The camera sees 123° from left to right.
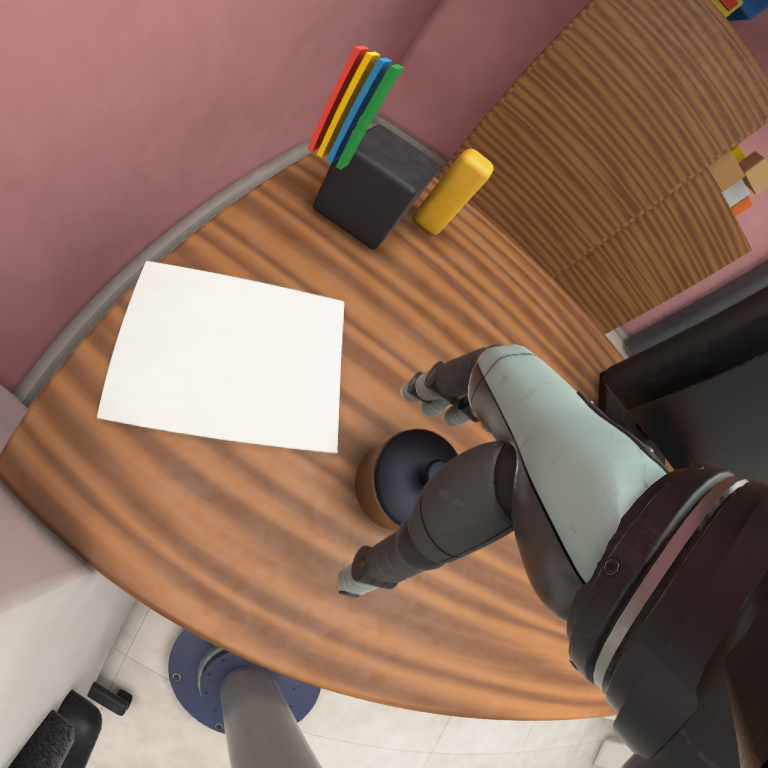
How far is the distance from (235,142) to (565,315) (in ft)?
4.328

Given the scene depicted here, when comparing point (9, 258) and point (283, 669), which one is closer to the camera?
point (283, 669)

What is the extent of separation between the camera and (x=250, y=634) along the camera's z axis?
0.293m

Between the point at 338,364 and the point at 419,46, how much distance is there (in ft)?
7.971

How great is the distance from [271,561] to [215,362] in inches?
8.99

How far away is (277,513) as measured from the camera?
35.6cm

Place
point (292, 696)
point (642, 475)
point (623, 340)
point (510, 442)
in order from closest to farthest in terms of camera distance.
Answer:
1. point (642, 475)
2. point (510, 442)
3. point (292, 696)
4. point (623, 340)

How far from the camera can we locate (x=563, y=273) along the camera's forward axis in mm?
1813

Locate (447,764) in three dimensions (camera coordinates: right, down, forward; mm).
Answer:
(268, 1606, 877)

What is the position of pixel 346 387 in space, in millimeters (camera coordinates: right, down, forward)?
(-47, 4, 446)

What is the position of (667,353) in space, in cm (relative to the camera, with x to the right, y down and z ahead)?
(47.4, -5.1, 46.7)

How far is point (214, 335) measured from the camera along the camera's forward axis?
38.6cm

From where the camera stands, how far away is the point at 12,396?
0.653 m

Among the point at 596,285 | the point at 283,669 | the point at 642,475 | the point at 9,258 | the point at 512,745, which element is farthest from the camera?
the point at 596,285

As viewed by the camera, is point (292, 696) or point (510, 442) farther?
point (292, 696)

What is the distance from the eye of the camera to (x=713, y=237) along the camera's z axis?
1157 mm

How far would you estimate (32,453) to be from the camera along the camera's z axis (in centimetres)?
24.5

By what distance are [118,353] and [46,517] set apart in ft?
0.659

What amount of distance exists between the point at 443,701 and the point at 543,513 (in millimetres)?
482

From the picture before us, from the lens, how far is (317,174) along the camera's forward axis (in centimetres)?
56.2

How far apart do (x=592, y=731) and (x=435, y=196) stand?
9.349ft

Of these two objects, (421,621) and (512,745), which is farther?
(512,745)

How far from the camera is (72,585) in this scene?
19.9cm
